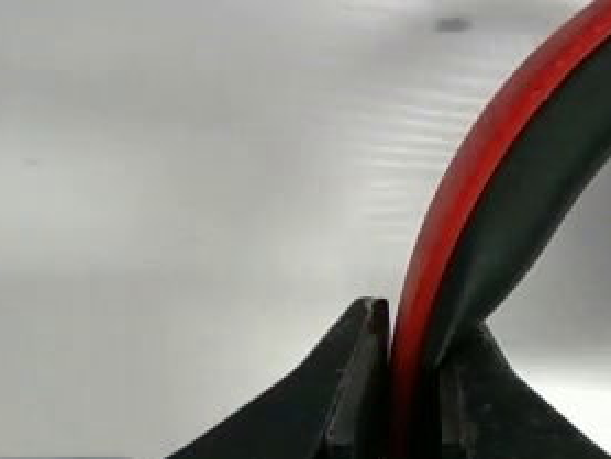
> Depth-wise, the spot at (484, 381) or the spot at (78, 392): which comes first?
Closer: the spot at (484, 381)
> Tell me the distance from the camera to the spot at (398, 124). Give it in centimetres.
Roughly 21.9 cm from the viewpoint.
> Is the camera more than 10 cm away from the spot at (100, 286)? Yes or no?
Yes.
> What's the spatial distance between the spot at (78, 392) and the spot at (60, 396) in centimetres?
Approximately 0.4 cm.
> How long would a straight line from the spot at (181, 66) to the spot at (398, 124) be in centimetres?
Somewhere around 5.5 cm.
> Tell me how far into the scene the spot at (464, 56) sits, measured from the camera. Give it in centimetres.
That's 21.7 cm.
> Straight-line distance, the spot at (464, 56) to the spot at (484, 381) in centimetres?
It's about 13.3 cm.
